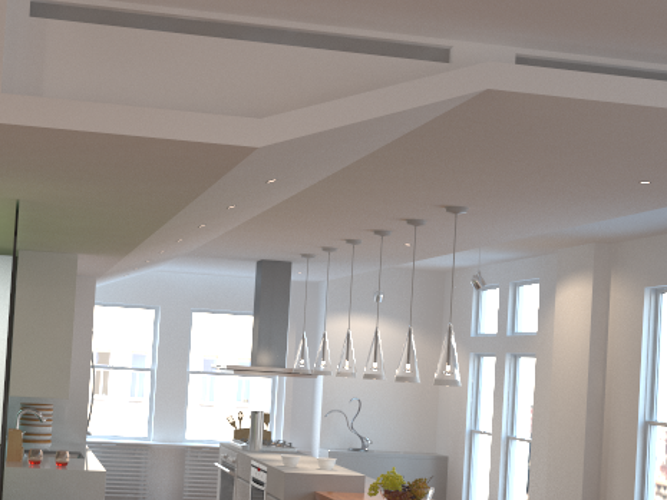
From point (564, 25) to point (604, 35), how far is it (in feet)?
0.56

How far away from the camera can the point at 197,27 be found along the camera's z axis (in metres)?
4.10

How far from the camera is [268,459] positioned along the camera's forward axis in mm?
10153

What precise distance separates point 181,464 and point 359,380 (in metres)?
2.14

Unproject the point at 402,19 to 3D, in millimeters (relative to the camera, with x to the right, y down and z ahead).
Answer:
(214, -723, 4055)

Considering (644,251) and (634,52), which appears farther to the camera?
(644,251)

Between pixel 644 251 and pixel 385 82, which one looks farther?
pixel 644 251

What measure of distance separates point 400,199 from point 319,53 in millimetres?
2807

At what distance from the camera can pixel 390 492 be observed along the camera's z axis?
26.6ft

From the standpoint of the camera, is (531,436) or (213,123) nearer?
(213,123)

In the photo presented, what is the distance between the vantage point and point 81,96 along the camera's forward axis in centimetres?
396

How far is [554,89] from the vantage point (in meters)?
4.21

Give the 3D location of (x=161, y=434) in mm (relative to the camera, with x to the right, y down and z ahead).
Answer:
(-1866, 2004, 13634)

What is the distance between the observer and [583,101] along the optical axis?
4258 mm

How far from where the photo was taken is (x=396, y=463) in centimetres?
1326

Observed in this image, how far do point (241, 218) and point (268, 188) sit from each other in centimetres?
200

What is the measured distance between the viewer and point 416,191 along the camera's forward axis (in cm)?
655

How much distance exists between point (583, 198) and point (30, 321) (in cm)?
388

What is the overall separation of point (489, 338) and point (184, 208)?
24.0 ft

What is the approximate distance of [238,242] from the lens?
989cm

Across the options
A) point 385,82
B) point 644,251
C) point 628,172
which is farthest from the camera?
point 644,251

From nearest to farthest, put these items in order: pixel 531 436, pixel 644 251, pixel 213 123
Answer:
1. pixel 213 123
2. pixel 644 251
3. pixel 531 436

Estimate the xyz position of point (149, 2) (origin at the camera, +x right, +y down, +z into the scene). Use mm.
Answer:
(-574, -773, 3999)
